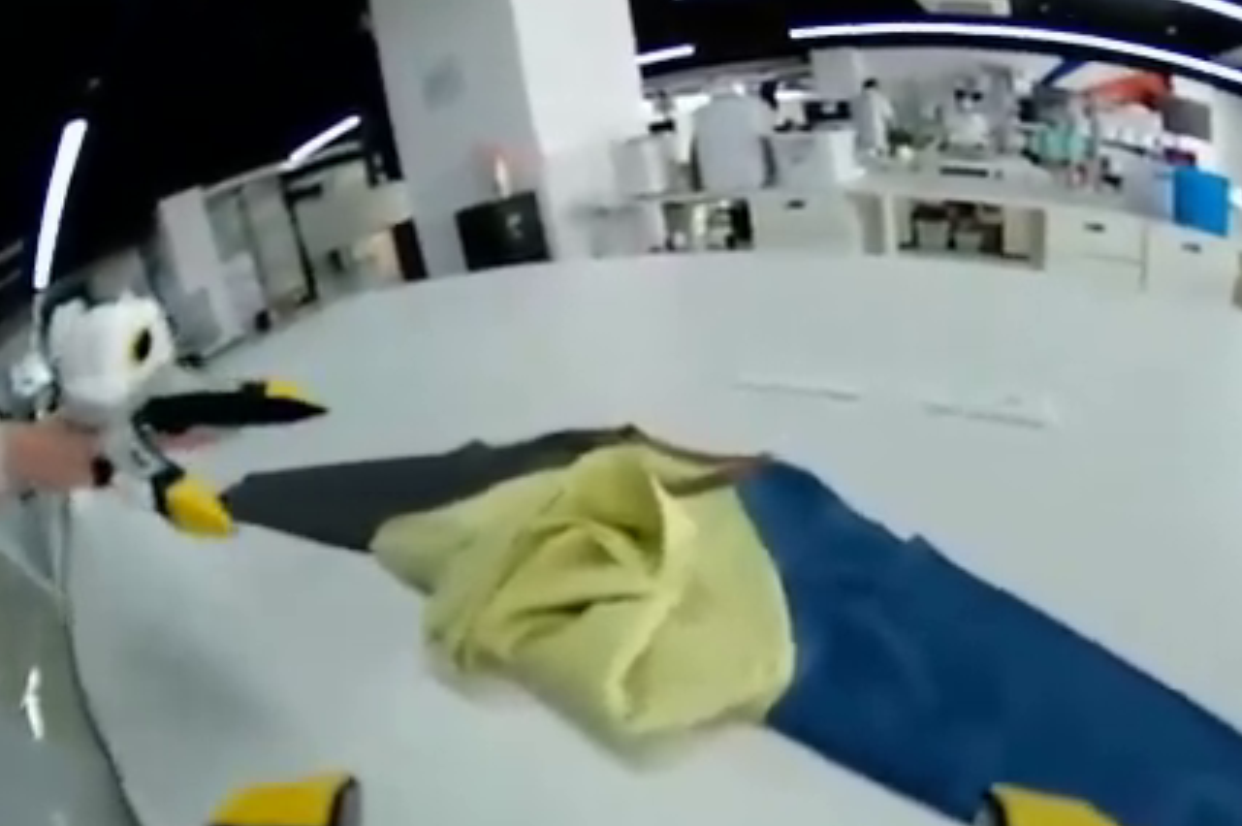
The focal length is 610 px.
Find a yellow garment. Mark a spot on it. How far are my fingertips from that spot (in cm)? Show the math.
Where the fingertips would meet: at (709, 757), depth ~ 12.8 cm
Yellow garment: at (618, 594), depth ~ 30.8 cm
Forward = object depth - fingertip depth = 30.8 - 12.8 = 18.0 cm
Right of the fingertips ~ -3.2 cm
Down from the fingertips ~ -1.2 cm
Straight-line distance = sqrt(forward**2 + right**2 + down**2) = sqrt(18.0**2 + (-3.2)**2 + (-1.2)**2) = 18.3 cm
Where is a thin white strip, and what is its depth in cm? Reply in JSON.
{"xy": [871, 27], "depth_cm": 482.0}
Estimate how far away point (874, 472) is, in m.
0.406
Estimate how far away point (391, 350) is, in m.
0.939
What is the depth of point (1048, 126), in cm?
407.9
